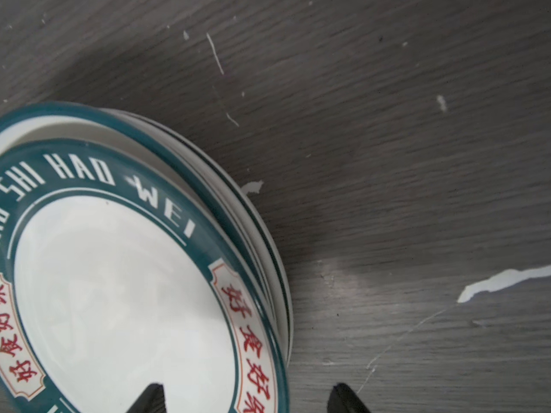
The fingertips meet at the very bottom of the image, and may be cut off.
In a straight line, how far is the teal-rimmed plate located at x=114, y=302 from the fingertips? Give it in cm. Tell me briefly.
That's about 8.4 cm.
